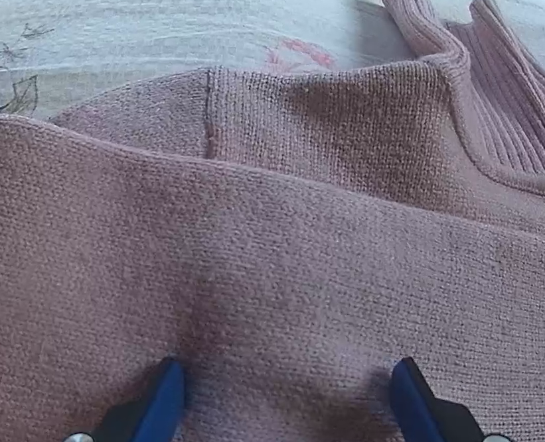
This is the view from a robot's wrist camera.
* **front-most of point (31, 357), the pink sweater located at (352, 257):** point (31, 357)
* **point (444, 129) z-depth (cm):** 15.9
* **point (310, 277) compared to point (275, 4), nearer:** point (310, 277)
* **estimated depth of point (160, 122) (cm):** 14.5
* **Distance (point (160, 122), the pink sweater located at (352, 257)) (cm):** 8.4
